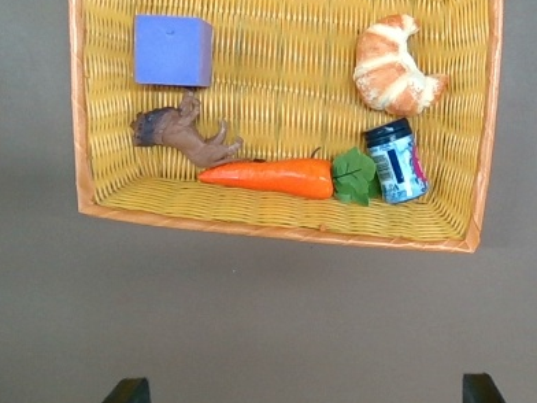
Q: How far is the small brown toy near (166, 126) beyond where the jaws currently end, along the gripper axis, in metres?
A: 0.382 m
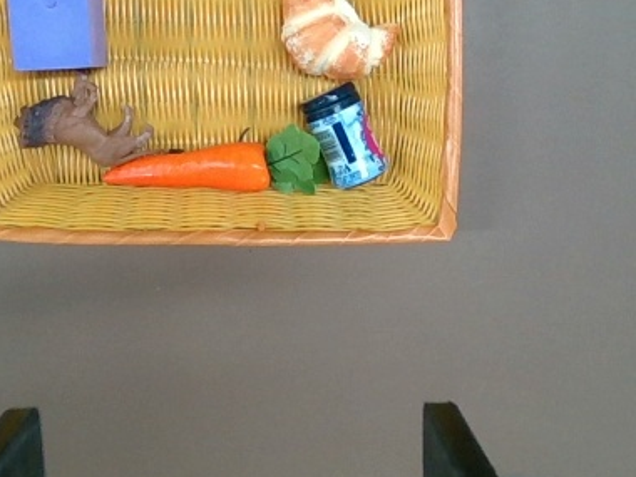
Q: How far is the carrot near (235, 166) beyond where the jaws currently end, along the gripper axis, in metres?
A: 0.371 m
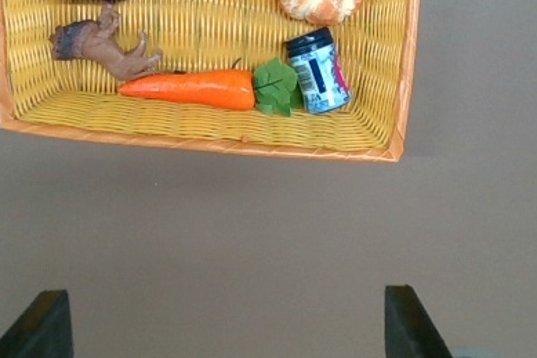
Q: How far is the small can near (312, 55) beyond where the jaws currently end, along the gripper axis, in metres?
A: 0.362 m
